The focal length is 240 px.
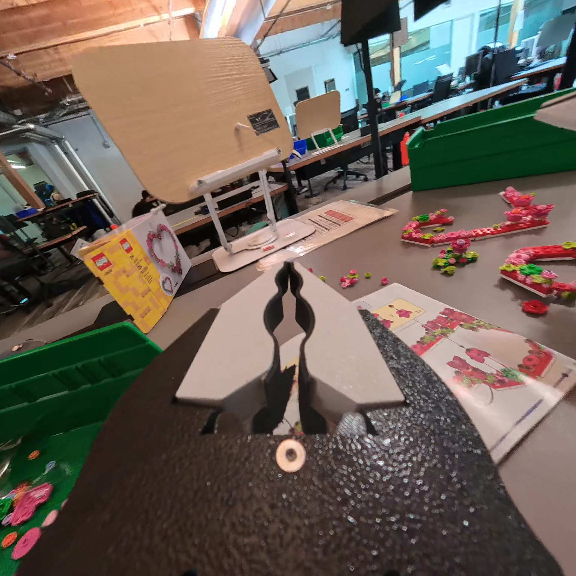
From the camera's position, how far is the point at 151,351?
0.223 meters

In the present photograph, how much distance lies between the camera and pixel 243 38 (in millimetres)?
4252

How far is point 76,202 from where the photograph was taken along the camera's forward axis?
4590 mm

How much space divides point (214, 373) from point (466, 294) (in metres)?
0.284

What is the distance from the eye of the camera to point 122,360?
0.225 metres

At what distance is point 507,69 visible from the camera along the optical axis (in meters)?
3.334

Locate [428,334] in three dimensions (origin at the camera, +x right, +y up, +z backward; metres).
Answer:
(0.131, -0.044, -0.226)

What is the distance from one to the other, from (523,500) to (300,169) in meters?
1.942

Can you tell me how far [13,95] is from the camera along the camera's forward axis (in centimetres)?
471.4

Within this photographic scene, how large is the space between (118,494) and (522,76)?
4732 mm

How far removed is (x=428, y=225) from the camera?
40.0 centimetres

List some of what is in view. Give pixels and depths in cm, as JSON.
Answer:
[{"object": "wooden book stand", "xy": [184, 115], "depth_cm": 41.7}, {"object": "instruction booklet", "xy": [467, 352], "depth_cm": 20.3}]

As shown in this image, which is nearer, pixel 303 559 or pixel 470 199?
pixel 303 559

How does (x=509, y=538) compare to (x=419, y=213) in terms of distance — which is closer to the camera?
(x=509, y=538)

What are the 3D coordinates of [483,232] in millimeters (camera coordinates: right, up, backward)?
(266, 76, -329)

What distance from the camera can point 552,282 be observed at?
21.5cm

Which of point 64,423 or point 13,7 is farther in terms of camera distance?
point 13,7

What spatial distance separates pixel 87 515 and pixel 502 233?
0.444m
